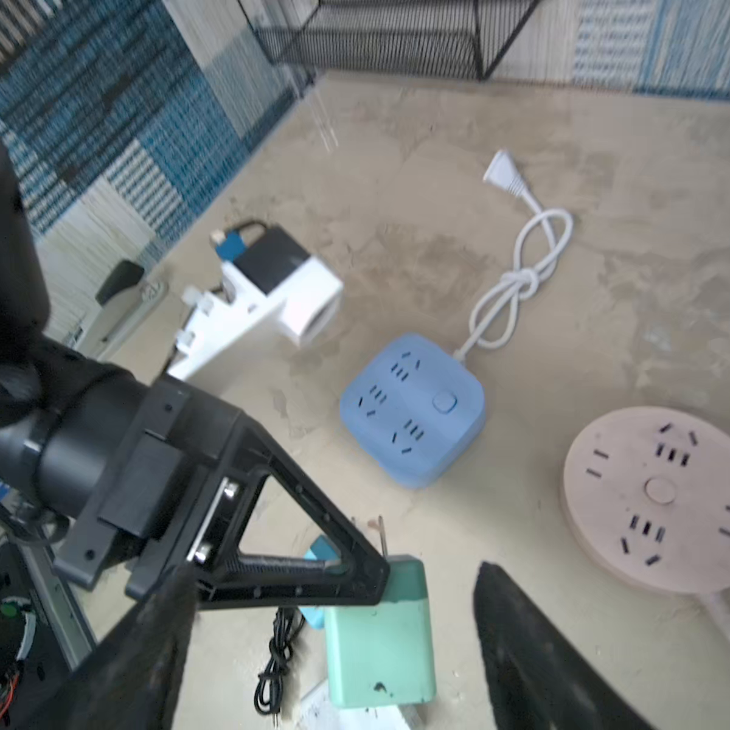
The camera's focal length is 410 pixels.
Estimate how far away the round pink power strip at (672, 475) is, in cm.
22.8
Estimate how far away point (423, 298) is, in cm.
39.9
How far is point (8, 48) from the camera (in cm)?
45.9
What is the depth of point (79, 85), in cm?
51.6
